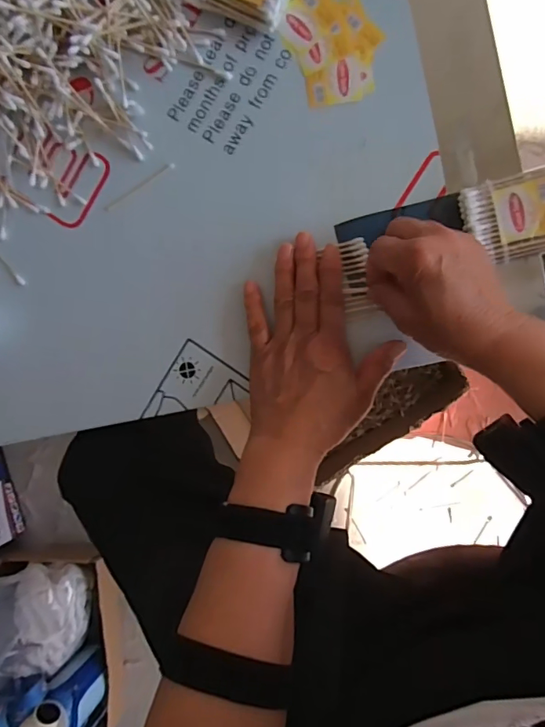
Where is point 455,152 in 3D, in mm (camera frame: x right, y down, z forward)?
(142, -163, 350)

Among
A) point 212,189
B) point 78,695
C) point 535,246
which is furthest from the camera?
point 78,695

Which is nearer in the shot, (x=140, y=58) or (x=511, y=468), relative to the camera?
(x=511, y=468)

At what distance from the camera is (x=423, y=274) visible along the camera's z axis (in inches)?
11.31

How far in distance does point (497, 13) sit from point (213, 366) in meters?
0.81

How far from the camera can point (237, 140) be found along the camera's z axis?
1.265 feet

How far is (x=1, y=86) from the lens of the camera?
15.11 inches

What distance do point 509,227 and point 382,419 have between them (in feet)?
1.62

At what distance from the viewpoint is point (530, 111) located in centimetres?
74.1

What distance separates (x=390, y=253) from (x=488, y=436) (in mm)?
139

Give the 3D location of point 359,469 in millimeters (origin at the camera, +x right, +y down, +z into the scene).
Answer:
(157, 187, 837)

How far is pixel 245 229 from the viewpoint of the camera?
400 mm

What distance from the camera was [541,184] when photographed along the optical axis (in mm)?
325

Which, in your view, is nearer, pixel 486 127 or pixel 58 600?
pixel 486 127

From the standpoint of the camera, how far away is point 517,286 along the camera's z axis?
1.139ft

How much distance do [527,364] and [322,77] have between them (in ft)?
0.89

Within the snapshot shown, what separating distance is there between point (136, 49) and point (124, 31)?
0.050 ft

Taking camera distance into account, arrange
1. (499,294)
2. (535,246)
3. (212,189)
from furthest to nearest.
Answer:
(212,189)
(535,246)
(499,294)

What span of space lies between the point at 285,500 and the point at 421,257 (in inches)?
7.11

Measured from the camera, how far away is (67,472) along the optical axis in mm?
432

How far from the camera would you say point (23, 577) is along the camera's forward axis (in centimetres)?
85.4

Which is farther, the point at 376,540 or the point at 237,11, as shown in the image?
the point at 376,540

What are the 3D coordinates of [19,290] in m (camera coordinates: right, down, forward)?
(-0.226, -0.066, 0.431)
